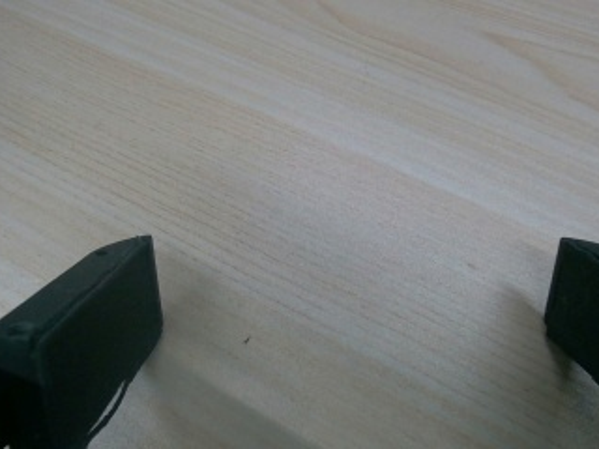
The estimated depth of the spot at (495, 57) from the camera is 13.7 cm.
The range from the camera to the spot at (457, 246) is 10.6 cm.
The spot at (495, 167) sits 11.6 cm from the camera.
